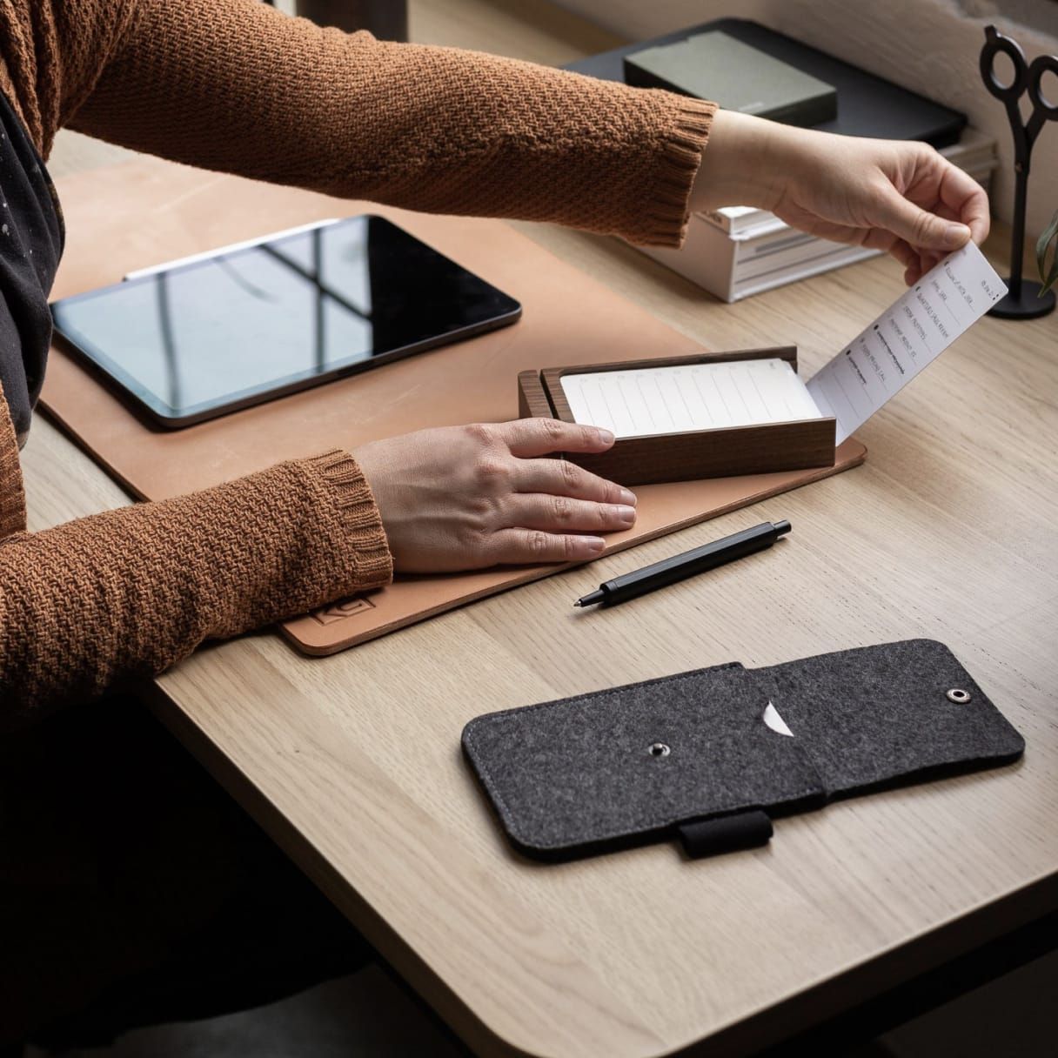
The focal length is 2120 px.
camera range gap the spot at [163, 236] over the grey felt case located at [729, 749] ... 1.4 ft
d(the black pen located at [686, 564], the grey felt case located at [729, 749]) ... 0.5 ft
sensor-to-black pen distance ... 4.0 ft
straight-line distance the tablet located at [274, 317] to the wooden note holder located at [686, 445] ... 1.0 ft
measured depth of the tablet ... 4.6 ft
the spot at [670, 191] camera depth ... 4.6 ft
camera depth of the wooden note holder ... 4.2 ft
